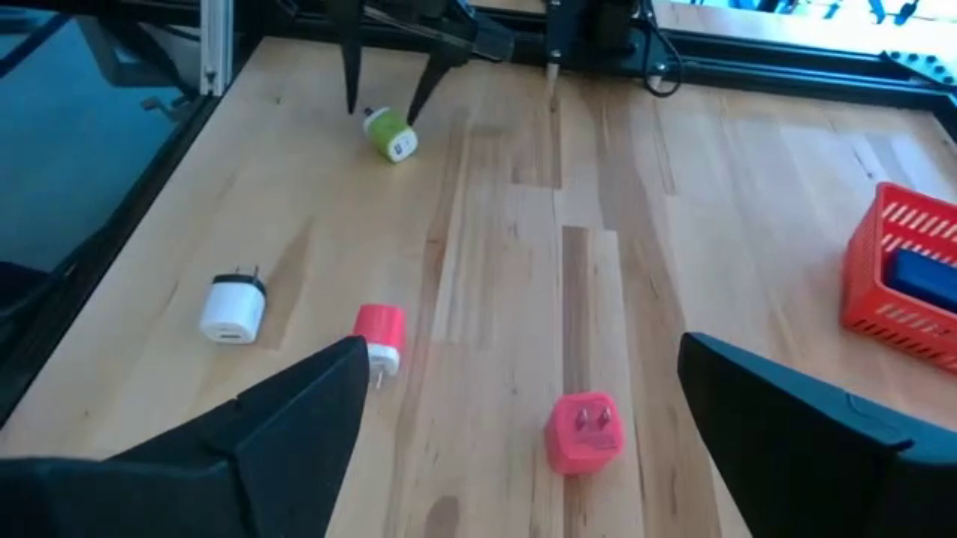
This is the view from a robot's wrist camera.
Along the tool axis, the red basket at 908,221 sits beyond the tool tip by 261 millimeters.
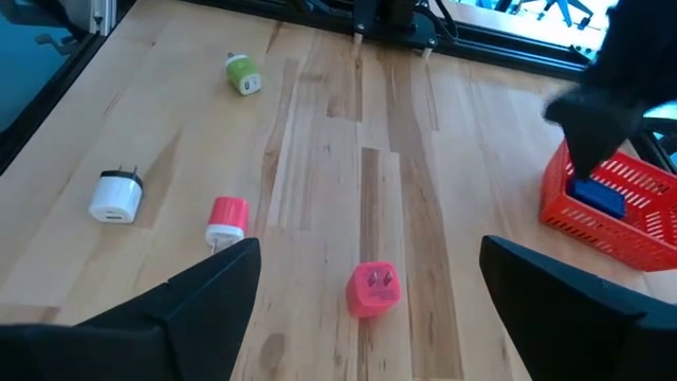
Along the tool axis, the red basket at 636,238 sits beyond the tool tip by 200 millimeters.
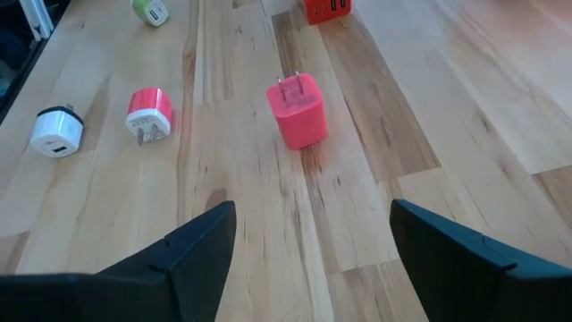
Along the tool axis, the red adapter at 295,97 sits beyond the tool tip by 98 millimeters.
